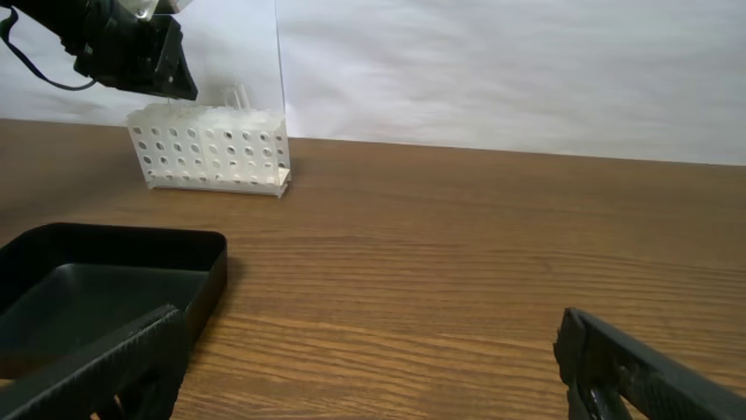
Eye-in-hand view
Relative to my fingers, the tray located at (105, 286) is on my left.
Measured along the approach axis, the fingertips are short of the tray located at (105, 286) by 7.6 in.
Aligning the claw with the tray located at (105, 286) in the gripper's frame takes 9.6 in to the left and 5.7 in down.
